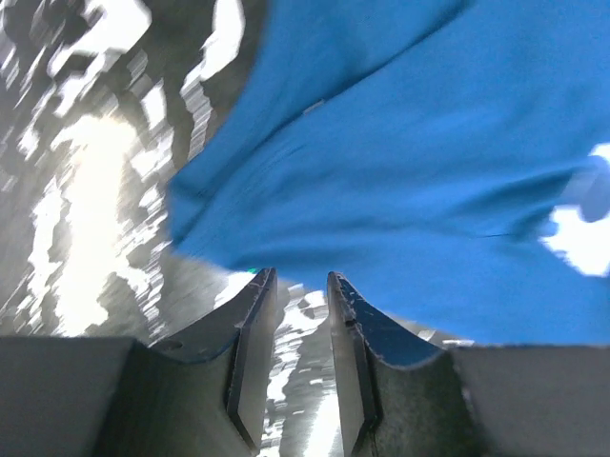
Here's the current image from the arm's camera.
The offset in depth of the surface at (586, 282) relative to the navy t-shirt at (429, 190) is 7.9 centimeters.
The offset in depth of the surface at (435, 262) relative to the surface at (139, 301) is 5.0 centimeters.
The offset in depth of the surface at (241, 260) relative to the surface at (53, 86) is 4.9 centimeters.
Measured point to point, the surface at (53, 86) and the navy t-shirt at (429, 190) are 23.1 centimeters apart.
